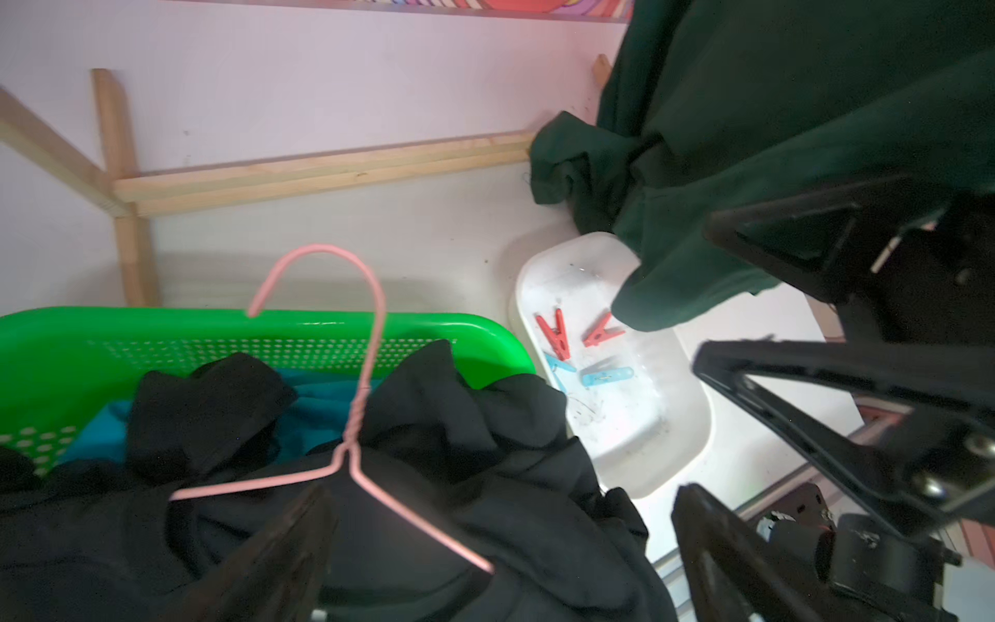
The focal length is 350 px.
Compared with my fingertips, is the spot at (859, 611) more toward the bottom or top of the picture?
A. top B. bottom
B. bottom
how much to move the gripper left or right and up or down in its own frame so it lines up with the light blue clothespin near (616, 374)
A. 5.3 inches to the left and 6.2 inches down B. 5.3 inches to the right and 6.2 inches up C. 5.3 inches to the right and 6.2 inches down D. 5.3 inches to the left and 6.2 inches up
C. 5.3 inches to the right and 6.2 inches down
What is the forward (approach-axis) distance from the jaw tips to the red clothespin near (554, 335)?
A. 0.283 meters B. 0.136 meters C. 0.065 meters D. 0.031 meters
A. 0.283 meters
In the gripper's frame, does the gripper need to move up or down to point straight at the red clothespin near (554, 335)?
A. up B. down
B. down
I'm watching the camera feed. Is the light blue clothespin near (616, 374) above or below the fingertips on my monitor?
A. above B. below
A. above
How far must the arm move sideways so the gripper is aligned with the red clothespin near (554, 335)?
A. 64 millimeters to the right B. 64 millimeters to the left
A. 64 millimeters to the right
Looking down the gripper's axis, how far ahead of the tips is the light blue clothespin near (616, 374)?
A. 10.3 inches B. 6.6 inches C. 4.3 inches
A. 10.3 inches
